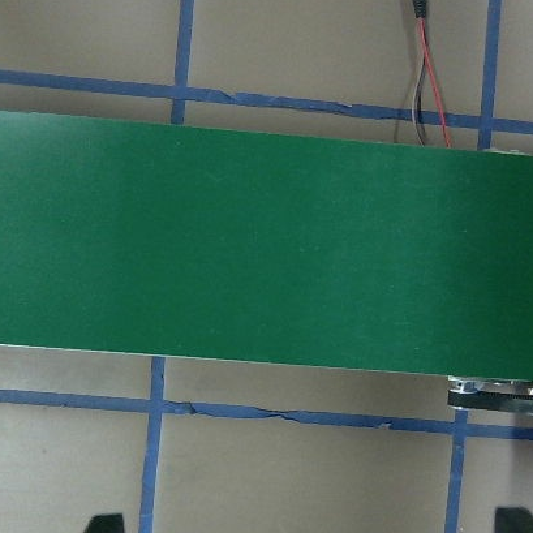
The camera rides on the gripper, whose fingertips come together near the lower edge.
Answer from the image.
Report the distance the green conveyor belt at 30,230 lies ahead of the fingertips along the gripper's heading.
Answer:
23.8 cm.
Am I to the right of the green conveyor belt at 30,230, meaning I should slide left? Reply YES or NO.
Answer:
YES
